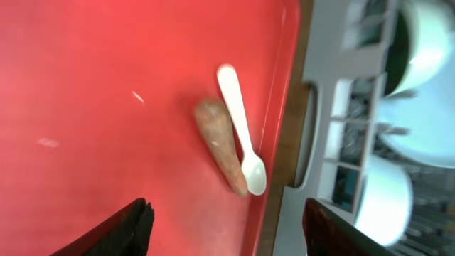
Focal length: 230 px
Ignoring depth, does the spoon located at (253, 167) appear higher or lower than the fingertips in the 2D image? higher
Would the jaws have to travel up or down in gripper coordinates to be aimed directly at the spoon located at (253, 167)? down
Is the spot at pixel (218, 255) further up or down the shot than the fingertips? down
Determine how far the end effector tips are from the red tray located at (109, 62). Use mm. ~170 mm
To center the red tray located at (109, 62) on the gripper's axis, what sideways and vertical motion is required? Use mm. 101 mm left; 36 mm up
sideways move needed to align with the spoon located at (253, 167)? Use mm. 31 mm right
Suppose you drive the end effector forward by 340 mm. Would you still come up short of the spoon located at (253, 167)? no
